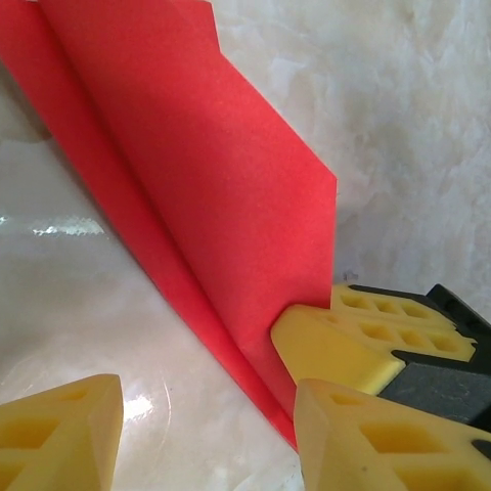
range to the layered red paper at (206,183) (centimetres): 11.1
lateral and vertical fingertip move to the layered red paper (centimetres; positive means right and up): -0.1, +3.9
